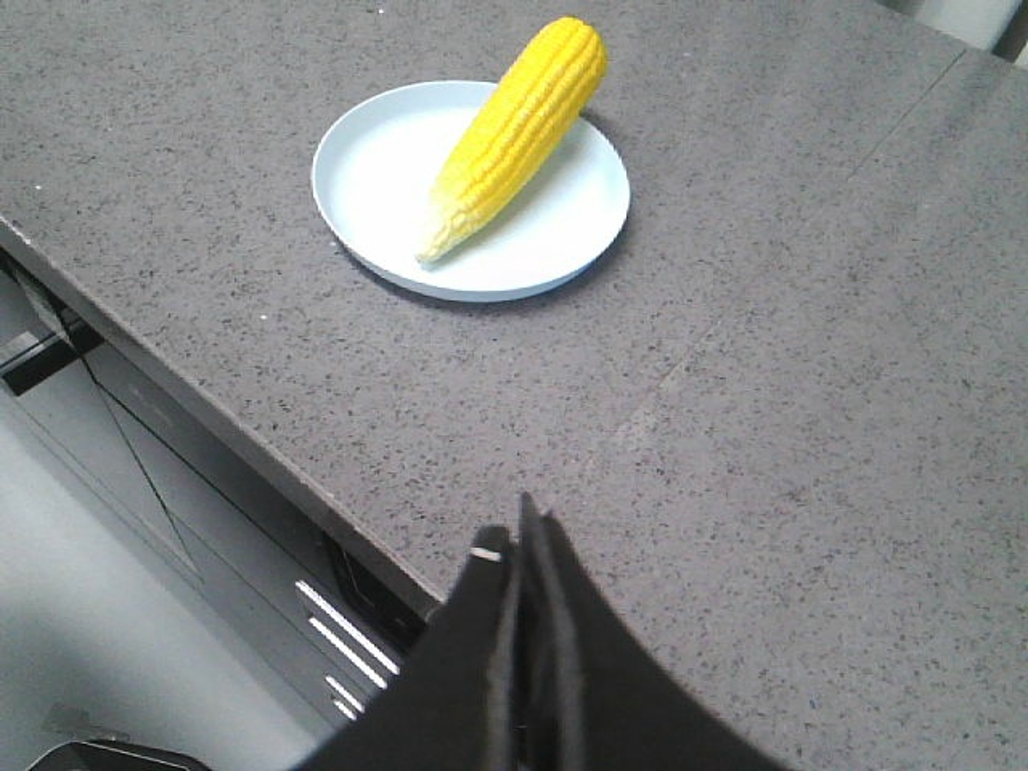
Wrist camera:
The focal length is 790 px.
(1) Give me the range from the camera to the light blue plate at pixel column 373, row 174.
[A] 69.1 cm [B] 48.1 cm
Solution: [B]
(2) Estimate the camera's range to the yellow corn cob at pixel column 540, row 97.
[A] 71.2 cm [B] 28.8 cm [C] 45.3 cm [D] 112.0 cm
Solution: [C]
